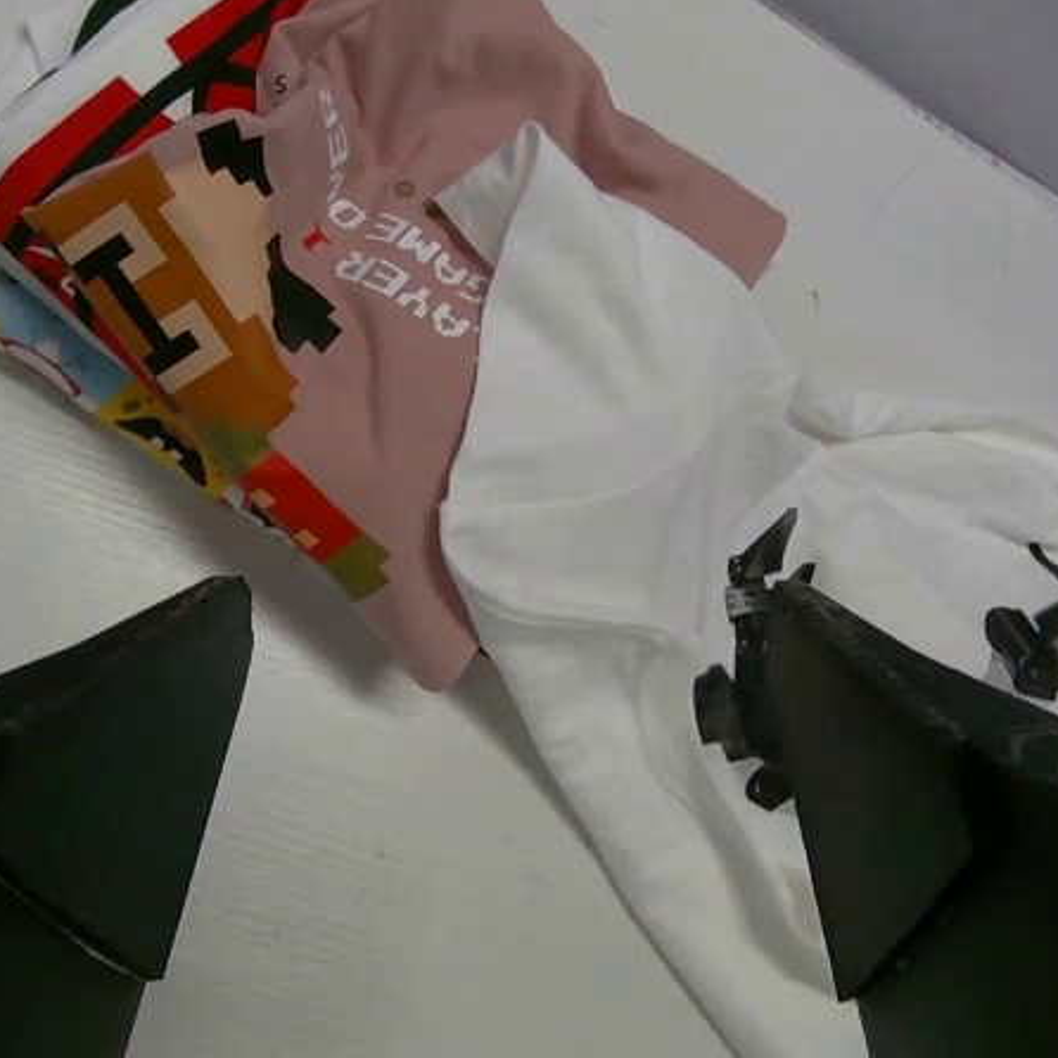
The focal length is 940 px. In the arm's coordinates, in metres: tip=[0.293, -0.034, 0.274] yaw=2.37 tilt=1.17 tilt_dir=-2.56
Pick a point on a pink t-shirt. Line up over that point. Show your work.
Pink t-shirt: at (402, 228)
Where the gripper would land: (238, 670)
Offset right in the image ~ 0.031 m
Offset up in the image ~ 0.157 m
Image right, in the arm's axes = (cos(yaw), sin(yaw)) = (cos(2.37), sin(2.37)) = (-0.717, 0.697)
Image up, in the arm's axes = (-sin(yaw), cos(yaw)) = (-0.697, -0.717)
Move = offset right * image right + offset up * image up = 0.031 * (-0.717, 0.697) + 0.157 * (-0.697, -0.717) = (-0.132, -0.091) m
New position = tip + move = (0.293, -0.034) + (-0.132, -0.091) = (0.161, -0.125) m
Length of the move = sqrt((-0.132)**2 + (-0.091)**2) = 0.160 m
Lined up already (within 0.02 m)? 0.160 >= 0.02, so no
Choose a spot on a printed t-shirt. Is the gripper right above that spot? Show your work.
Printed t-shirt: at (153, 228)
Where the gripper would land: (238, 670)
Offset right in the image ~ -0.053 m
Offset up in the image ~ 0.125 m
Image right, in the arm's axes = (cos(yaw), sin(yaw)) = (cos(2.37), sin(2.37)) = (-0.717, 0.697)
Image up, in the arm's axes = (-sin(yaw), cos(yaw)) = (-0.697, -0.717)
Move = offset right * image right + offset up * image up = -0.053 * (-0.717, 0.697) + 0.125 * (-0.697, -0.717) = (-0.049, -0.127) m
New position = tip + move = (0.293, -0.034) + (-0.049, -0.127) = (0.244, -0.161) m
Length of the move = sqrt((-0.049)**2 + (-0.127)**2) = 0.136 m
Lined up (within 0.02 m)? 0.136 >= 0.02, so no
